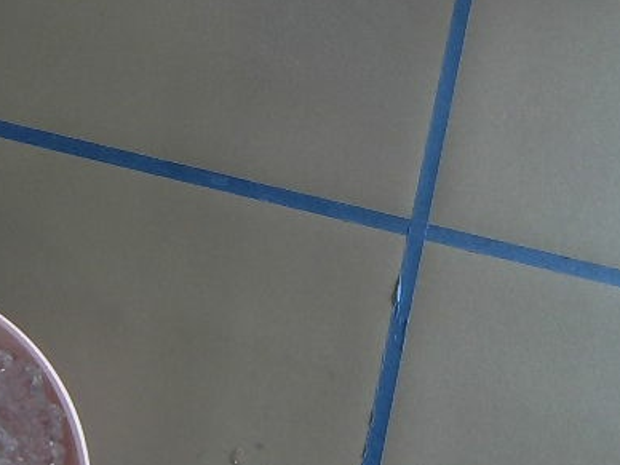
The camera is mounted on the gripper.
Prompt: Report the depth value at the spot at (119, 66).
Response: 43.7 centimeters

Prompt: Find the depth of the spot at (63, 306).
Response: 41.5 centimeters

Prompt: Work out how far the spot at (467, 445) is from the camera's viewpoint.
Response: 42.8 centimeters

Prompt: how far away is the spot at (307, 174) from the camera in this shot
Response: 44.0 centimeters

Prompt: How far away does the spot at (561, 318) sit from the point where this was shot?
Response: 44.4 centimeters

